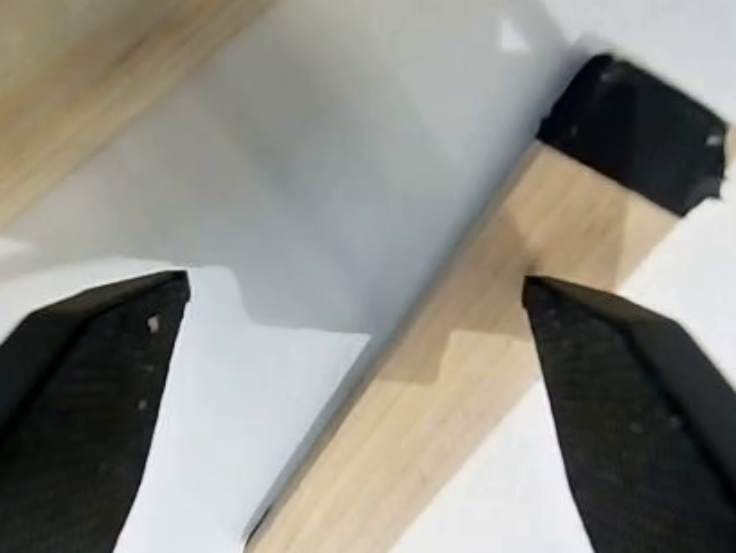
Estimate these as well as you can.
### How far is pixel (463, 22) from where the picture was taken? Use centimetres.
Its depth is about 9.5 cm.

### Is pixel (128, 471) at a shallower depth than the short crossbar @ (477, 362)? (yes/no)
yes

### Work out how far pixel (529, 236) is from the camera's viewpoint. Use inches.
4.0 in from the camera.

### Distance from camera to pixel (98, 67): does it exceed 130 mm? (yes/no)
no

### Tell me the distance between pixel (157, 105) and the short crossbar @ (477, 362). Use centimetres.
Estimated: 8.2 cm.

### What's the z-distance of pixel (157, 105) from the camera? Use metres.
That's 0.107 m.

